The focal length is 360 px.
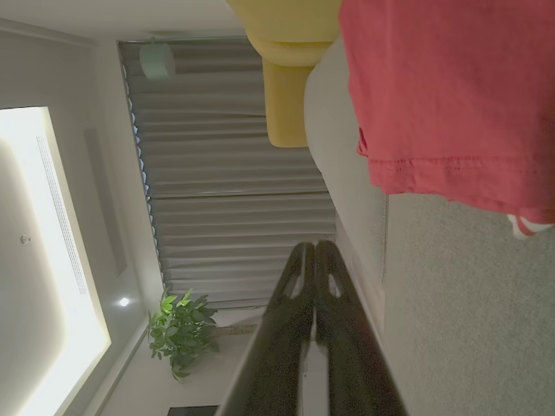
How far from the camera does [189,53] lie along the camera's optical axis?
3.570 metres

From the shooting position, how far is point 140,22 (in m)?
2.705

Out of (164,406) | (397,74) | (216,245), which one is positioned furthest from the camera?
(216,245)

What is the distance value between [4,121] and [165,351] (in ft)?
7.811

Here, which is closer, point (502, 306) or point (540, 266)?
point (540, 266)

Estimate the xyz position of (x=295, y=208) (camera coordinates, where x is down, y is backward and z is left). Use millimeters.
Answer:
(1, -3984, -207)

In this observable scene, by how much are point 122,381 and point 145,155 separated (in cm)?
223.9

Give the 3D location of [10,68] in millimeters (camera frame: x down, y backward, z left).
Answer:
(-963, -2618, 1837)

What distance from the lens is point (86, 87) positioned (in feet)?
11.694

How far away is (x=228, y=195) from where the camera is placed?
13.054 feet

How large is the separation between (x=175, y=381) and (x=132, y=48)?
125.30 inches

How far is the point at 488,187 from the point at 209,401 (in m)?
3.416

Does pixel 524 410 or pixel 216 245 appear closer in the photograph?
pixel 524 410

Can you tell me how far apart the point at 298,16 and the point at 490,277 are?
0.945 metres

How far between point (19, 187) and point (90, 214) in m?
1.022

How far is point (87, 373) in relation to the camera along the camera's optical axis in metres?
2.985

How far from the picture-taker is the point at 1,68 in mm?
2532

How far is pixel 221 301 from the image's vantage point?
440.2cm

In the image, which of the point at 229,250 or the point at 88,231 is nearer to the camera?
the point at 88,231

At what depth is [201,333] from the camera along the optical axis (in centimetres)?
362.7

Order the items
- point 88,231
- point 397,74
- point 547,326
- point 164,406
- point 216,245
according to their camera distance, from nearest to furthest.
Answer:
point 547,326 < point 397,74 < point 164,406 < point 88,231 < point 216,245

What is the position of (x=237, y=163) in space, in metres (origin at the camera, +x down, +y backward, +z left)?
(-0.466, -3.865, 0.413)

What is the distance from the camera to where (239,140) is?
12.443 ft
